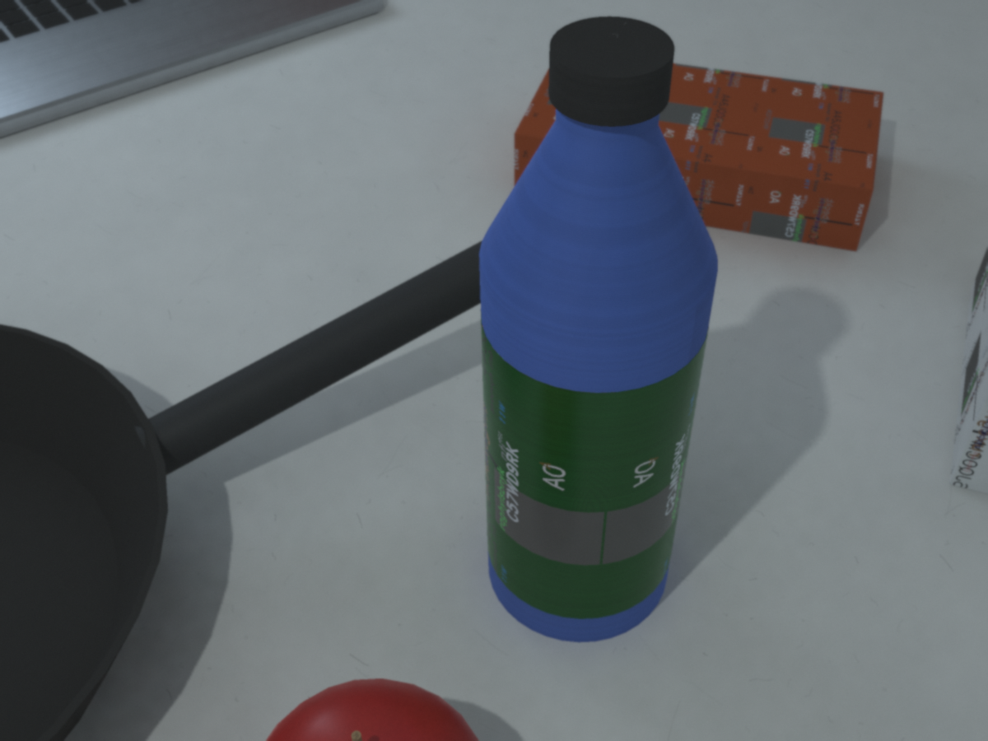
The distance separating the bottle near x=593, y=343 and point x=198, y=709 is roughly 19.5 centimetres.
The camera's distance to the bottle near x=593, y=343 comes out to 29.1 centimetres.
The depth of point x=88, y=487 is 43.9 centimetres.
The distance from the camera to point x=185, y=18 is 70.2 centimetres.
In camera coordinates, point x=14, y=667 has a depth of 38.4 centimetres.
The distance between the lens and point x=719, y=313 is 51.5 centimetres.
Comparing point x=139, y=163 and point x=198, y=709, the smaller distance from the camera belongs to point x=198, y=709.
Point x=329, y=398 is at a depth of 47.9 centimetres.
